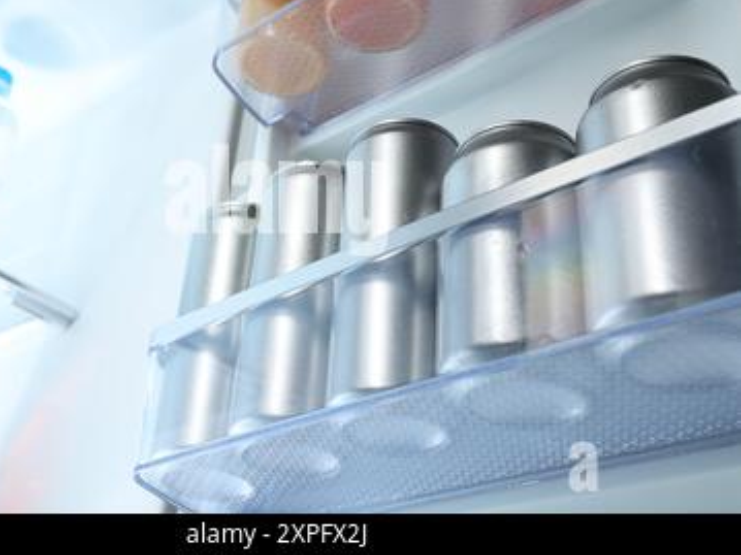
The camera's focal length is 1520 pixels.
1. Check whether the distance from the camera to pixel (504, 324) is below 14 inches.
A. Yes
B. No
B.
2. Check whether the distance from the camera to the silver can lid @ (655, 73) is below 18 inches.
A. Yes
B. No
B.
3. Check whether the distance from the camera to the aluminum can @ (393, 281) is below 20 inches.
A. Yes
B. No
B.
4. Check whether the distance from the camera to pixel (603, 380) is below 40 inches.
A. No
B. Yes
B.
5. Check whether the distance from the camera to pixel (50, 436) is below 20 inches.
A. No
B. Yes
A.
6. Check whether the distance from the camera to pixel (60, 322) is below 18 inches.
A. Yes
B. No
B.
